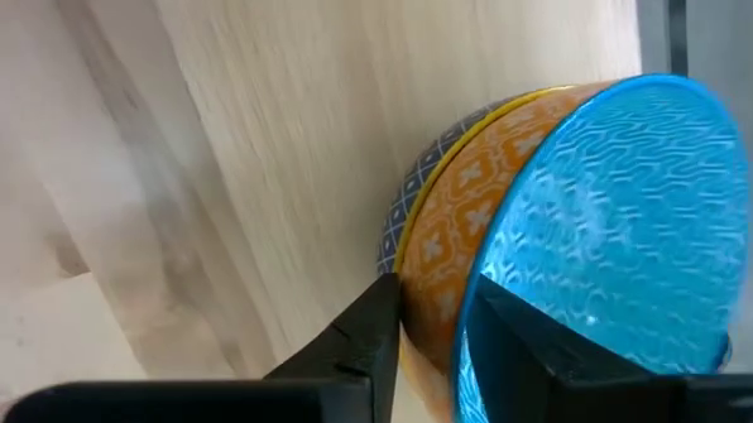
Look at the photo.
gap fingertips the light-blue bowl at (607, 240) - 8.2 centimetres
